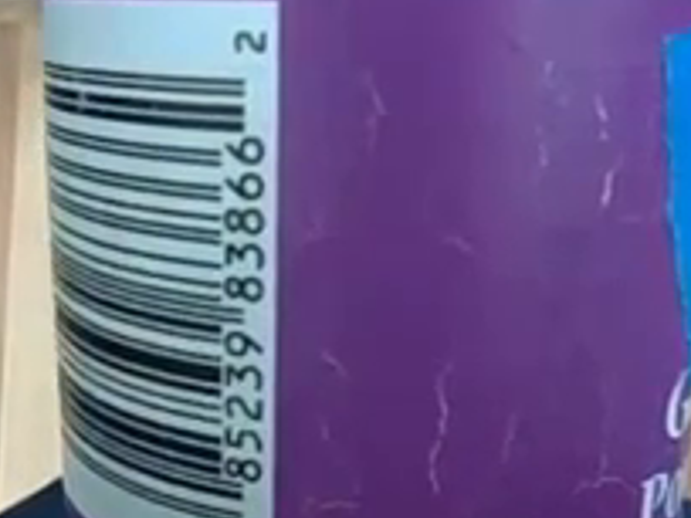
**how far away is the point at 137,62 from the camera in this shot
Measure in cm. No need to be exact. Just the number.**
6

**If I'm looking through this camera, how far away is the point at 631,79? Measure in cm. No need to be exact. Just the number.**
6

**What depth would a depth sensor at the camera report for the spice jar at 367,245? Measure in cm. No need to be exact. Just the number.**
6

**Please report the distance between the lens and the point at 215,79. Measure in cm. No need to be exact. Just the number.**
6

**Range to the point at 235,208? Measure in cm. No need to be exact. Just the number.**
6

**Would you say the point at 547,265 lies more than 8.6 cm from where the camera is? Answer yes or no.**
no

